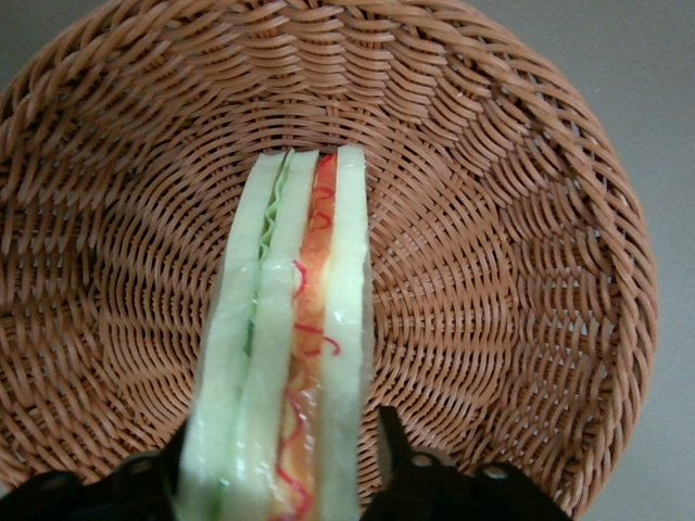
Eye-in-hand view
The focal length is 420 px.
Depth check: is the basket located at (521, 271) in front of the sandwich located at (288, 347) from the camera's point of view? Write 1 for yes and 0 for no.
0
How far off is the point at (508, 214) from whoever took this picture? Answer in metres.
0.196 m.
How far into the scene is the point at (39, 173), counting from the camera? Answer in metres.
0.178 m.
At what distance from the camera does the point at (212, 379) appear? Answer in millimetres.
130 mm.
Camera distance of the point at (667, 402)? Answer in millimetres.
225 mm.
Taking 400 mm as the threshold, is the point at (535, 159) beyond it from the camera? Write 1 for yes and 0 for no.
0
